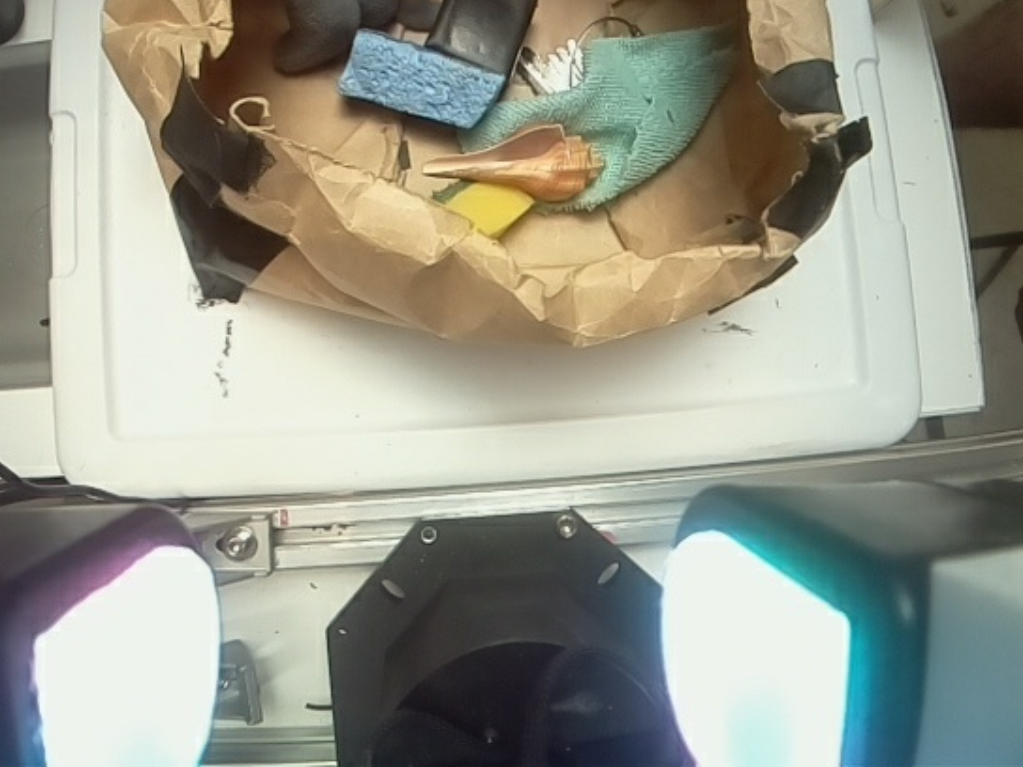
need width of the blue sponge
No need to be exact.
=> 1 in.
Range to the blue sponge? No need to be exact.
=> 10 in.
